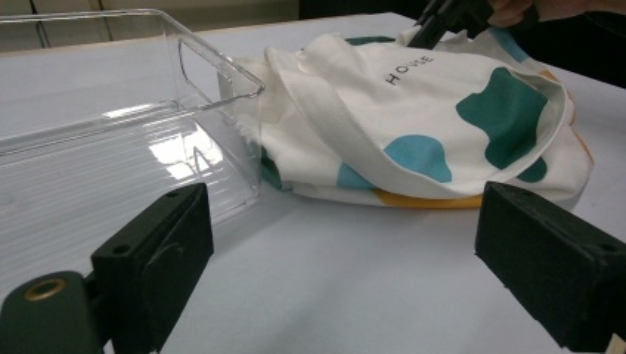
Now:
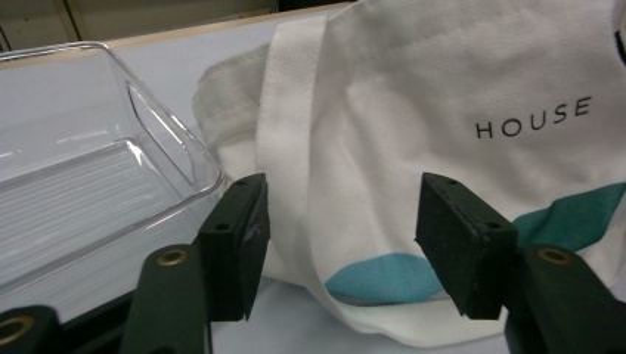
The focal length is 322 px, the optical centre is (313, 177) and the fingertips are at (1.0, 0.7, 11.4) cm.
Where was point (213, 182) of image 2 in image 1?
[254, 90]
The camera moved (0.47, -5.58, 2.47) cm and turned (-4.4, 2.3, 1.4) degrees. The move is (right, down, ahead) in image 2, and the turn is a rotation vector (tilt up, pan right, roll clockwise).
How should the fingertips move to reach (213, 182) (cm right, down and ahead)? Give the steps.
Match in image 1: (254, 90)
Lens distortion: small
Corrected for the turn = (254, 90) rotated by (4.4, -2.3, -1.4) degrees = (236, 64)
Disparity in y = 64 - 182 = -118 px
Pixels from centre = 64 - 177 = -113 px
Depth = (focal length × move down - pixels from centre × move ahead) / disparity = (322 × (-5.58) - (-113) × 2.47) / (-118) = (-1796.76 - (-279.11)) / (-118) = -1517.65 / (-118) = 12.9 cm
Right of the camera = (x - centre x) × depth / focal length = (213 - 313) × 12.9 / 322 = -4.0 cm
Down from the camera = (y - centre y) × depth / focal length = (182 - 177) × 12.9 / 322 = 0.2 cm
From the fingertips = (right, down, depth) - fingertips = (-4.0, 0.2, 12.9) - (1.0, 0.7, 11.4) = (-5.0, -0.5, 1.5) cm
Between the fingers? no
